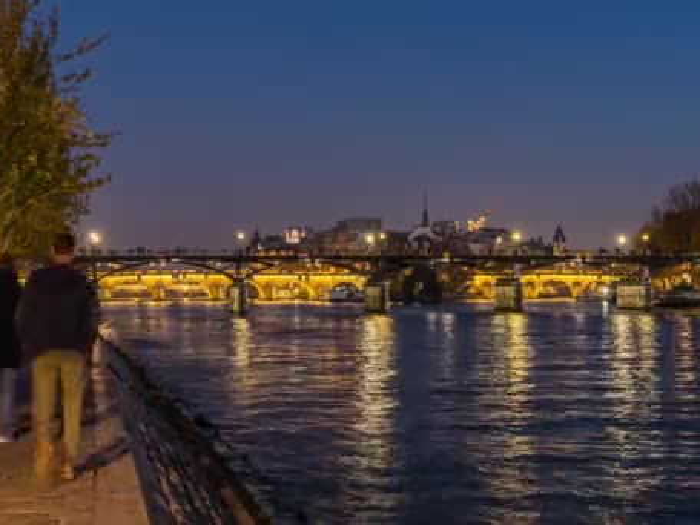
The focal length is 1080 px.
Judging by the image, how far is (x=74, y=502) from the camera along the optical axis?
9.43 m

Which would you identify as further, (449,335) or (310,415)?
(449,335)

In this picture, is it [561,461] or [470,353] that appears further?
[470,353]

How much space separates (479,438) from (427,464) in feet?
10.5

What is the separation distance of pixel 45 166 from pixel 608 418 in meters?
17.5

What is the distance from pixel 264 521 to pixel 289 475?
12.5 feet

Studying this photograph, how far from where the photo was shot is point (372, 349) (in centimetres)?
5287

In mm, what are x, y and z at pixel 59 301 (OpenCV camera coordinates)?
(-2704, 364, 10151)

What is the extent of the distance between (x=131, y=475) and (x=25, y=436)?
3464mm

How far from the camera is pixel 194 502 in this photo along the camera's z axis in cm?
1451

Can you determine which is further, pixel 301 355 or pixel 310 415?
pixel 301 355

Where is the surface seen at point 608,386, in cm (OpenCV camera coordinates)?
(782, 374, 3254)

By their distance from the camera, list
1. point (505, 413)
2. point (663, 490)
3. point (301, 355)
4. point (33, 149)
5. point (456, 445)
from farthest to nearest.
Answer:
1. point (301, 355)
2. point (33, 149)
3. point (505, 413)
4. point (456, 445)
5. point (663, 490)

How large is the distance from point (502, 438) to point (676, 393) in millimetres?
10735

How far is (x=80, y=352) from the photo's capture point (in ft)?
33.8

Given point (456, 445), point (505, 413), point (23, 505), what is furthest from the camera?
point (505, 413)

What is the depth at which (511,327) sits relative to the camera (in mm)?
75770

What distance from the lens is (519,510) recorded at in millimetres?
14955

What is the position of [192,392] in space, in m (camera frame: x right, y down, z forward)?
(-4.66, 3.84, 32.24)

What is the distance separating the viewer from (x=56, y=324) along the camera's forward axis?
10.2 metres

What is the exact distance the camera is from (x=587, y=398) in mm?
28940

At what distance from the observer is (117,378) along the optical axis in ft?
76.0

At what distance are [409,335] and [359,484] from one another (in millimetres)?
49616
